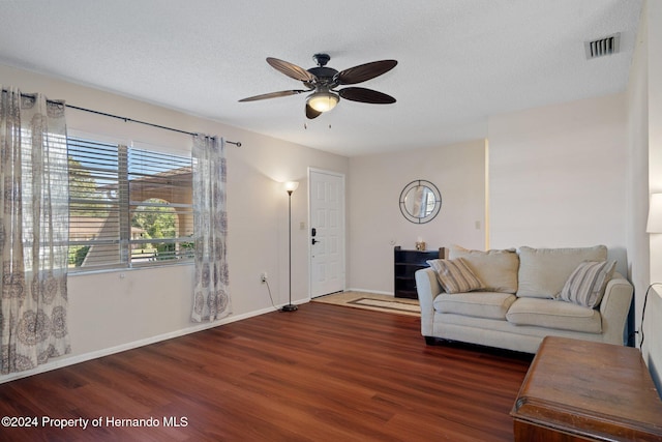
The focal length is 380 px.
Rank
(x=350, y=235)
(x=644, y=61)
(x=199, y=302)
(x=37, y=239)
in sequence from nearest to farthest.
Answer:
(x=644, y=61), (x=37, y=239), (x=199, y=302), (x=350, y=235)

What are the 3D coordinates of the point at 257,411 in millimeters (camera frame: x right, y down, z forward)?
(-476, 1226, 2424)

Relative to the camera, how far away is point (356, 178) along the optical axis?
6.96 metres

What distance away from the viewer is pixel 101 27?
8.03 feet

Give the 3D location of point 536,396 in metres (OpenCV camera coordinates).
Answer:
(0.80, 0.69, 1.47)

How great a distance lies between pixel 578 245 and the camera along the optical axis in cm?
398

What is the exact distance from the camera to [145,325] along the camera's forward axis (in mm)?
3857

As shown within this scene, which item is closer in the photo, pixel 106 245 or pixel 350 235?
pixel 106 245

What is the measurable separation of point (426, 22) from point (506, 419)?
98.6 inches

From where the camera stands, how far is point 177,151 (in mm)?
4207

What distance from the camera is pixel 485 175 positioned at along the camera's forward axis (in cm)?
563

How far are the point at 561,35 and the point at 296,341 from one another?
3432mm

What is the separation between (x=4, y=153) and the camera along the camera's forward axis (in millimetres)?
2893

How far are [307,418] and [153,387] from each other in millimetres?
1279

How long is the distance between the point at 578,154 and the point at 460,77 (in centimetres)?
175

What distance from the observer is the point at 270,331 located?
13.9ft

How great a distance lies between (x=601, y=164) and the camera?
12.7 feet

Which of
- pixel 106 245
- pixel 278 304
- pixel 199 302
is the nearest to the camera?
pixel 106 245

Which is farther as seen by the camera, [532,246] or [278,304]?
[278,304]

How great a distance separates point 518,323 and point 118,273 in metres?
3.73

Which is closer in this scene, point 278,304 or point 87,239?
point 87,239

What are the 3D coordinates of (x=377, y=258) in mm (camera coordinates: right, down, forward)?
(818, 662, 6691)

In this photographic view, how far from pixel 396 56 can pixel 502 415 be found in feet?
8.44
